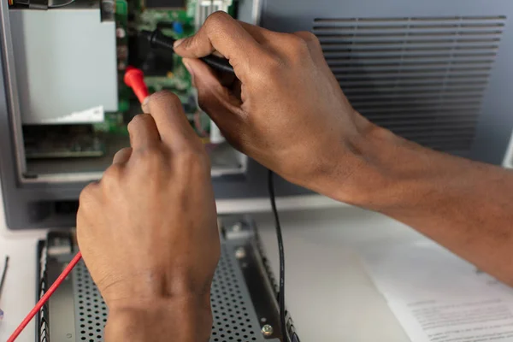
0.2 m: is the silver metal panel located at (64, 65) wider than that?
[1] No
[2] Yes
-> 1
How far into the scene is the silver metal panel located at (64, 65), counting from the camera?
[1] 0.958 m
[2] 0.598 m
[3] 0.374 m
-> 2
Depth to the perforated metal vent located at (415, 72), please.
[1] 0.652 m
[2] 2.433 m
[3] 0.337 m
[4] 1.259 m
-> 1
